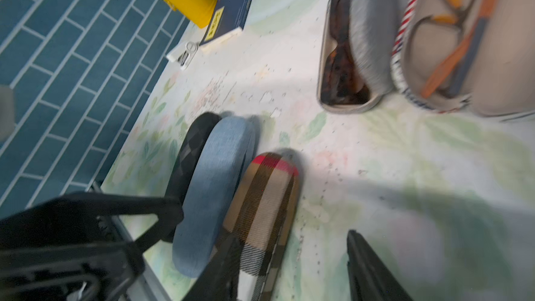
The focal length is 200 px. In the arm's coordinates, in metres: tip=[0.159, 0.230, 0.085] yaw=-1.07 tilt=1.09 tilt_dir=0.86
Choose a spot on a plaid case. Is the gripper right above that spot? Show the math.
Plaid case: at (258, 219)
Where the gripper would land: (354, 246)
Gap right in the image ≈ -0.066 m
Gap up in the image ≈ 0.018 m
Image right, in the arm's axes = (cos(yaw), sin(yaw)) = (cos(-1.07), sin(-1.07)) = (0.480, -0.877)
Image up, in the arm's axes = (-sin(yaw), cos(yaw)) = (0.877, 0.480)
Move = gap right * image right + gap up * image up = -0.066 * (0.480, -0.877) + 0.018 * (0.877, 0.480) = (-0.016, 0.067) m
Goal = tip + move = (0.159, 0.230) + (-0.016, 0.067) = (0.143, 0.297) m
Length of the move = sqrt((-0.016)^2 + 0.067^2) = 0.069 m
Lined up (within 0.02 m)? 0.069 >= 0.02, so no
